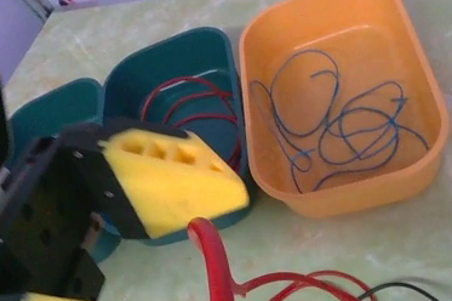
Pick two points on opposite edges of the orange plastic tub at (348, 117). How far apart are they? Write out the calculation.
Physical size ≈ 16.4 cm
Opposite edges: (245, 119), (433, 75)
Size in pixels = sqrt((433 - 245)^2 + (119 - 75)^2) = 193 px
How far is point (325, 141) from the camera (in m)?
0.467
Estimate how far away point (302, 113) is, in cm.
49.6
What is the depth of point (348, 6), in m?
0.506
